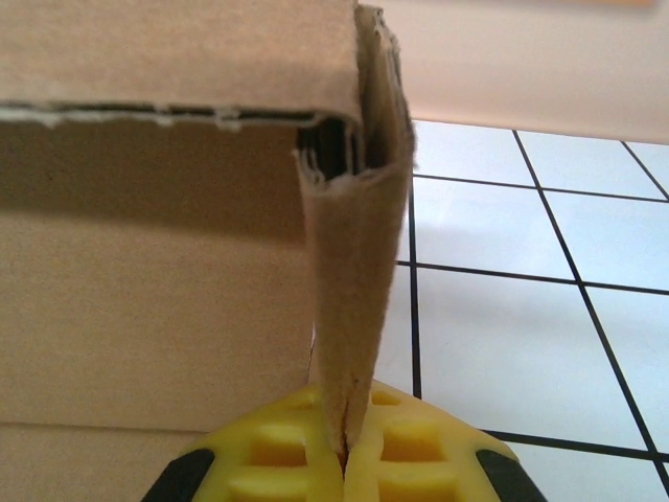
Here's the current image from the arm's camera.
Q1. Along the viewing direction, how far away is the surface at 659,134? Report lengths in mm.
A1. 408

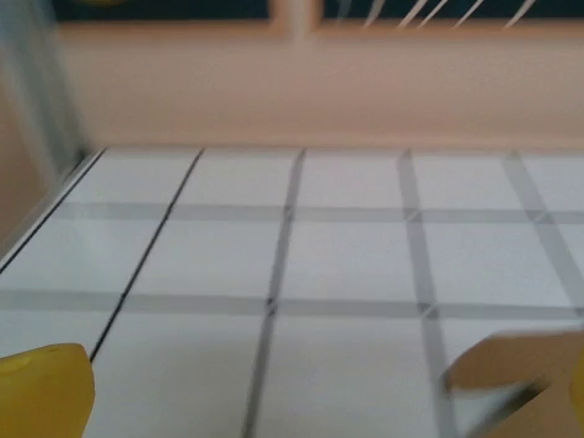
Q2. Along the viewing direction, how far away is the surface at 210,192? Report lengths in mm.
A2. 425

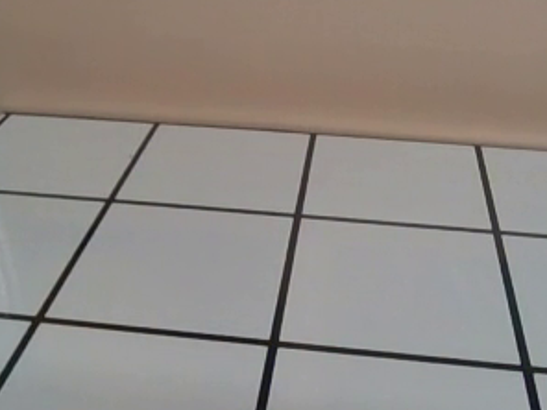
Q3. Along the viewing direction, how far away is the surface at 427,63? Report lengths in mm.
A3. 474

